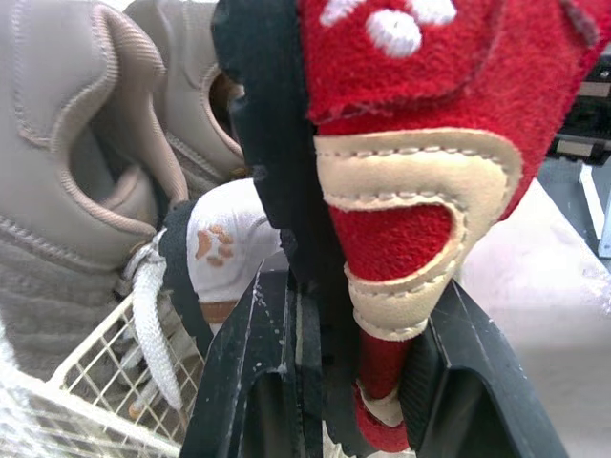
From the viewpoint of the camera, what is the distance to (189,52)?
17.9cm

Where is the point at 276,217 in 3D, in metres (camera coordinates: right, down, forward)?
(-0.005, -0.002, 0.065)

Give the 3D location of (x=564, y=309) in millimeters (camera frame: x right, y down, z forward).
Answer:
(214, 67, 312)

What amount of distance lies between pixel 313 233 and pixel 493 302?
1.054ft

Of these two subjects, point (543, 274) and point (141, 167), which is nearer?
point (141, 167)

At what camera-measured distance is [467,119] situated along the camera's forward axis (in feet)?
0.170

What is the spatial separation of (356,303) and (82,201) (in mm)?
104

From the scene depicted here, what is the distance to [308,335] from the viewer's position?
6.7cm

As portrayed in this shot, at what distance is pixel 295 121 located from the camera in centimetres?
6.1

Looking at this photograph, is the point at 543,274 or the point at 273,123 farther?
the point at 543,274

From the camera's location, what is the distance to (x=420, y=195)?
2.08 inches

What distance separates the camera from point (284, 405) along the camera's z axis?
60 mm

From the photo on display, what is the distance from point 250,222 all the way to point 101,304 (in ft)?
0.242

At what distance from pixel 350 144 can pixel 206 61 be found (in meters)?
0.159

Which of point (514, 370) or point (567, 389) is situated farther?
point (567, 389)

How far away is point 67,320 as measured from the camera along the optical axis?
0.457ft

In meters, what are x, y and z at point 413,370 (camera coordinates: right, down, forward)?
(0.019, 0.025, 0.066)

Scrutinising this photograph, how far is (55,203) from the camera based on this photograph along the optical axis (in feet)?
0.390

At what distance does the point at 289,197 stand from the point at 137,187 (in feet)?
0.368

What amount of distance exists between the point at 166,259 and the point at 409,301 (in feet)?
0.315

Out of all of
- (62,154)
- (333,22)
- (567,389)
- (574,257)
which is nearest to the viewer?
(333,22)

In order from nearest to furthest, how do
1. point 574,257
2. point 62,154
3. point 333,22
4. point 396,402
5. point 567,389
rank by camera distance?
point 333,22 → point 396,402 → point 62,154 → point 567,389 → point 574,257

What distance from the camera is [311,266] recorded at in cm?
6.9
